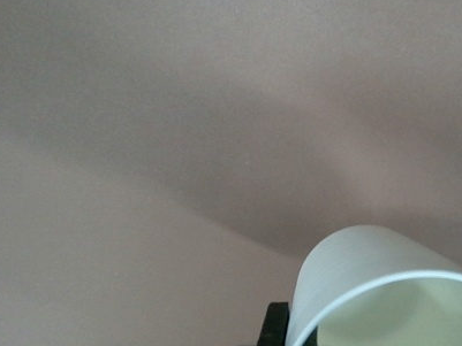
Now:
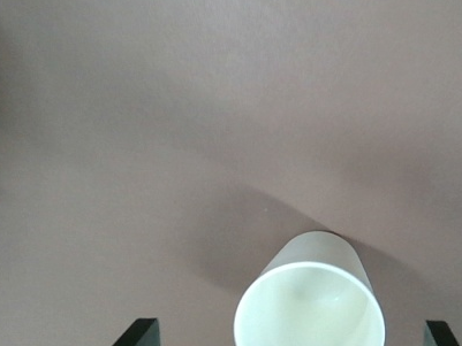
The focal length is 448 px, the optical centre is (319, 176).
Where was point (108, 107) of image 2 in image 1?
[46, 31]
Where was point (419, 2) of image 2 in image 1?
out of view
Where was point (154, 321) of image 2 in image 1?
on the gripper
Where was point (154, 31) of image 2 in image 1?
out of view
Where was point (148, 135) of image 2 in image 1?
[97, 67]
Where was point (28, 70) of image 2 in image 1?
out of view
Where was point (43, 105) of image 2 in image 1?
out of view
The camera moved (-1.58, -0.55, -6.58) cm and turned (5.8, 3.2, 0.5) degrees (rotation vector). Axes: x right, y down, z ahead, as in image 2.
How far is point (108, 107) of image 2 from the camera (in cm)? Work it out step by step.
Same point in image 1: (46, 31)
Lens distortion: small
With the camera's turn undone = (46, 31) rotated by (-5.8, -3.2, -0.5) degrees = (17, 78)
Shift in x = 17 - 108 = -91 px
Pixels from centre = 17 - 319 = -302 px
Depth = (focal length × move right - pixels from centre × move ahead) / shift = (448 × (-1.58) - (-302) × (-6.58)) / (-91) = (-707.84 - 1987.16) / (-91) = -2695 / (-91) = 29.6 cm
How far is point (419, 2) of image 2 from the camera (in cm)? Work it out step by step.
Same point in image 1: out of view, so can't triangulate
Estimated depth ≈ 27.0 cm
